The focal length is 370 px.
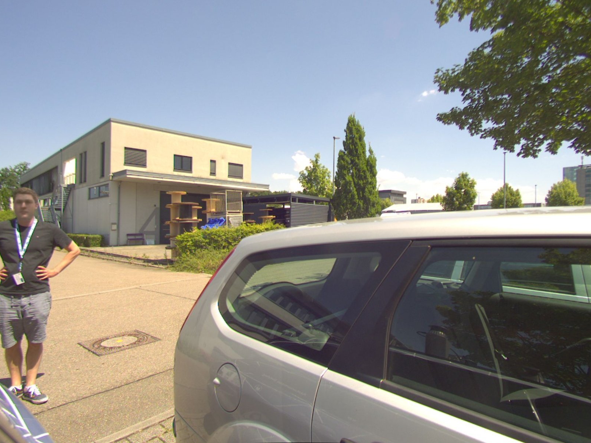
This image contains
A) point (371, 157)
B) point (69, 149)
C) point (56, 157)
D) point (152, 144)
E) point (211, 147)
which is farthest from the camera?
point (56, 157)

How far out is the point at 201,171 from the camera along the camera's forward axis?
32.0 metres

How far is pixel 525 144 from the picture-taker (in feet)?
34.0

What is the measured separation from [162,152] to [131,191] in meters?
3.97

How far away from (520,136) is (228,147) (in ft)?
91.1

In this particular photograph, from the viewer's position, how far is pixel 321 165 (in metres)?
35.5

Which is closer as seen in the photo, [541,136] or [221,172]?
[541,136]

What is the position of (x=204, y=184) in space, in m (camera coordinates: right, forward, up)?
(-7.11, 28.89, 2.79)

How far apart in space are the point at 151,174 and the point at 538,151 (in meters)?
23.2

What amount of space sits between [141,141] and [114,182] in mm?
3762

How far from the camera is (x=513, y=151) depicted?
34.4ft

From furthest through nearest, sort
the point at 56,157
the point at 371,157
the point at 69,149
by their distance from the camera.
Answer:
the point at 56,157, the point at 69,149, the point at 371,157

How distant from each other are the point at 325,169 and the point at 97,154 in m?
19.5

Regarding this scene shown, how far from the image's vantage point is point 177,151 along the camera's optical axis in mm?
30555

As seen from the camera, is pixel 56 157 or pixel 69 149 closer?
pixel 69 149

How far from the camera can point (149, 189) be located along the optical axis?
2900 cm

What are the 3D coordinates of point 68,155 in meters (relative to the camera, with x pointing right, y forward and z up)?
(-22.10, 36.36, 6.22)

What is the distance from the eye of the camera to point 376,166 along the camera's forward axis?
89.3 feet

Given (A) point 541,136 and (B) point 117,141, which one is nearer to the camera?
(A) point 541,136

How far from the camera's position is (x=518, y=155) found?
10223mm

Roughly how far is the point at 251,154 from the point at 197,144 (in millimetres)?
5692

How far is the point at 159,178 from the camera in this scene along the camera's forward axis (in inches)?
1043

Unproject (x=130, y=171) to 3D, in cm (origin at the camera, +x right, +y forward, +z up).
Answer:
(-1240, 2802, 367)
